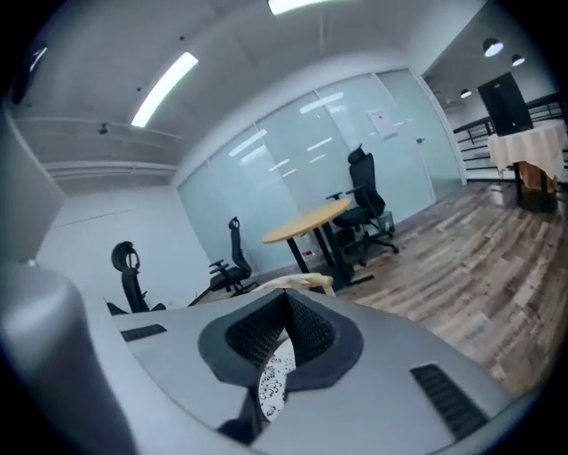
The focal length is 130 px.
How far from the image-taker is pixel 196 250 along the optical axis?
8.347ft

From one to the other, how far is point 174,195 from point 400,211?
13.258 feet

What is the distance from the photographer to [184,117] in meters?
1.489

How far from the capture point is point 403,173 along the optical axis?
51.70 inches

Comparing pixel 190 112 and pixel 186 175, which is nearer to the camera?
pixel 190 112

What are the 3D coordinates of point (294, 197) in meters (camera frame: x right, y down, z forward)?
(0.131, -0.382, 1.893)

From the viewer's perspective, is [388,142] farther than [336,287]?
Yes

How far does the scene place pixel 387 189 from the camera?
4.751 feet

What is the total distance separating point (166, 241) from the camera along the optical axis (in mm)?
2061

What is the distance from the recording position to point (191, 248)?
8.051ft

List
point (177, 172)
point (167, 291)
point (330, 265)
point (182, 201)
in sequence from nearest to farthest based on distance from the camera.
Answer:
1. point (330, 265)
2. point (167, 291)
3. point (177, 172)
4. point (182, 201)

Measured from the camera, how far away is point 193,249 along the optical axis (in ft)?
8.187

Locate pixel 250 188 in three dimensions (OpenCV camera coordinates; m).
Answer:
(-0.518, -0.540, 1.966)

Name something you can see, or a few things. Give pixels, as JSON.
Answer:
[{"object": "round table", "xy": [311, 218]}]

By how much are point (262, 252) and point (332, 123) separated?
200.5 centimetres

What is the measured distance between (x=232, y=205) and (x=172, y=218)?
4.616 feet

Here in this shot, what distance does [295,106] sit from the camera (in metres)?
1.289

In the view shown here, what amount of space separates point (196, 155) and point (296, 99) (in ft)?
5.686
